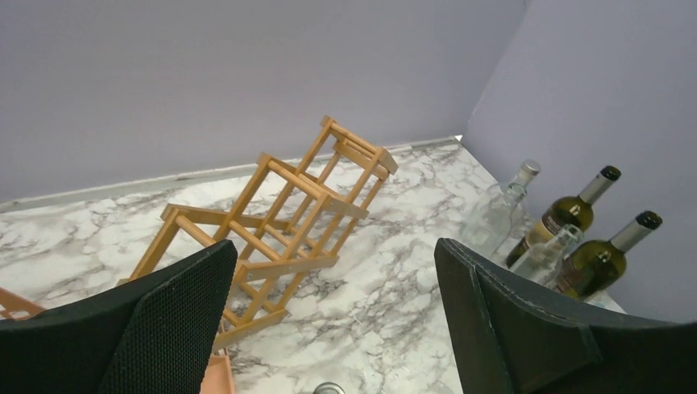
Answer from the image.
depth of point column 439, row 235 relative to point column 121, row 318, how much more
72.9 centimetres.
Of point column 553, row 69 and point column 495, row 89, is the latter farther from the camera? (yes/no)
Yes.
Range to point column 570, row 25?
79.5 centimetres.
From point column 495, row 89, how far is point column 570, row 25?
24.2 centimetres.
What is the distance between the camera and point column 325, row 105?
81.7 centimetres.
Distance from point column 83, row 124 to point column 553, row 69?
99.8 centimetres.
